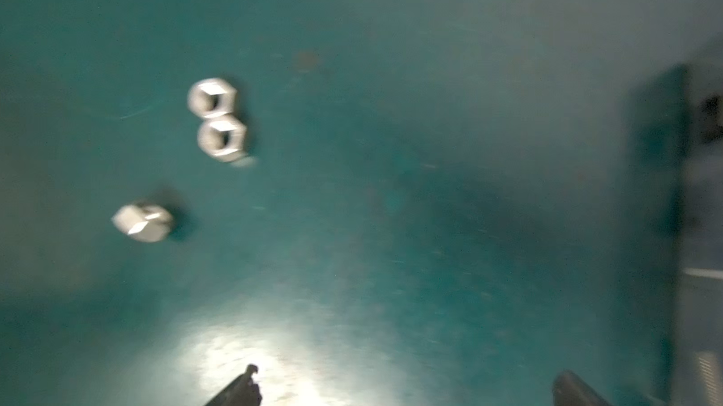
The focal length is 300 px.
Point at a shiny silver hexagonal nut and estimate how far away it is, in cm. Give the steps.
Location: (211, 92)
Opposite edges: (211, 78), (211, 118)
Apparent size = 118 - 78 = 40 px
Actual size: about 2.4 cm
Depth = focal length * actual size / apparent size = 300 * 2.4 / 40 = 18.0 cm
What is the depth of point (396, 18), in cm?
21.0
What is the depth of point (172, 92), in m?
0.204
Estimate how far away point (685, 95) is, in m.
0.211
